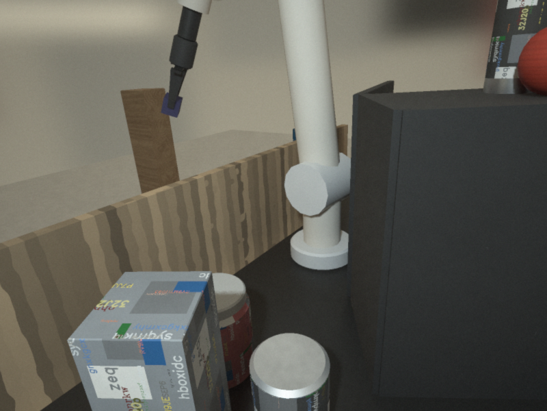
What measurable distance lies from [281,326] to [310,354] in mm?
199

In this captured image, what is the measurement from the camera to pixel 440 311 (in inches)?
13.61

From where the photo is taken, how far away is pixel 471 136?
280 millimetres

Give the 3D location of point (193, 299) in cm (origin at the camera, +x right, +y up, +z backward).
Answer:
(-5.7, -6.7, -24.3)

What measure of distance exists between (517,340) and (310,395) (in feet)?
0.77

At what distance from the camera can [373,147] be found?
35.7 centimetres

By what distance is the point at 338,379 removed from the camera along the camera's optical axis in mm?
419

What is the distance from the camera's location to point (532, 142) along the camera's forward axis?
0.914 ft

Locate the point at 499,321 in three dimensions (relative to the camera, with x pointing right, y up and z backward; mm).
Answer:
(229, -117, -346)

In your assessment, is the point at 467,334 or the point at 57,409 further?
the point at 57,409

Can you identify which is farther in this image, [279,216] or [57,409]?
[279,216]

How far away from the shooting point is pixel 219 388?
29.1 cm

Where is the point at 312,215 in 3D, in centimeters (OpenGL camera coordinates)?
(7.2, -1.8, -63.5)

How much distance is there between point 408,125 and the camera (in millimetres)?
280

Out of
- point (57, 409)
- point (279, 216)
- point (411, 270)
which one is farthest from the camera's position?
point (279, 216)

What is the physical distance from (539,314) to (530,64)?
0.24 metres

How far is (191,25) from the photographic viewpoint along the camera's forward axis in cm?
77.8

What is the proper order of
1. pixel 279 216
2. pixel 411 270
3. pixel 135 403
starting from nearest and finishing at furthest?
pixel 135 403 → pixel 411 270 → pixel 279 216

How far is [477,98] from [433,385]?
1.015 feet

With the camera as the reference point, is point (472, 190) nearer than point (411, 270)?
Yes

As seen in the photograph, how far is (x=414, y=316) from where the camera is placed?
0.35m

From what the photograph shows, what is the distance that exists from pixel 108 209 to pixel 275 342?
0.967 ft

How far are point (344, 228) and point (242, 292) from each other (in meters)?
0.46
